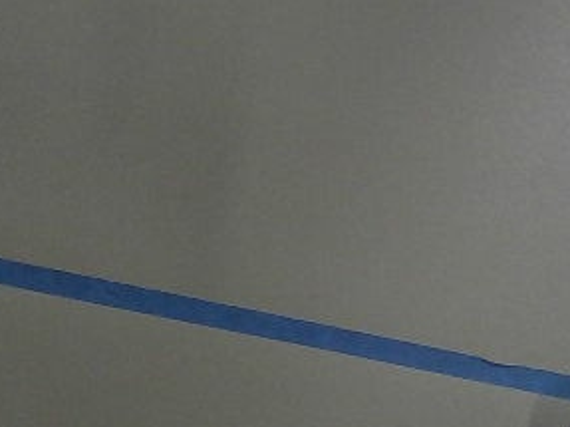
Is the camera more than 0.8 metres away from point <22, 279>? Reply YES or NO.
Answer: NO.
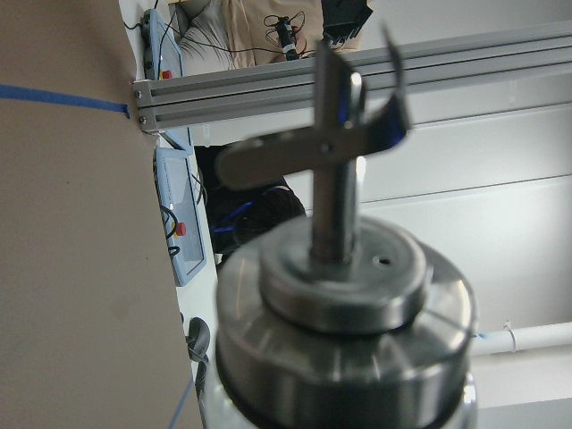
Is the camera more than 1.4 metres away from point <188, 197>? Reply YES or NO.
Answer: NO.
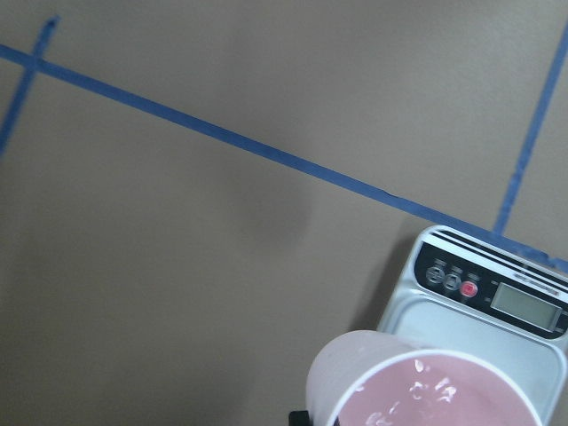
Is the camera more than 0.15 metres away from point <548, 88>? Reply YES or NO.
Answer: YES.
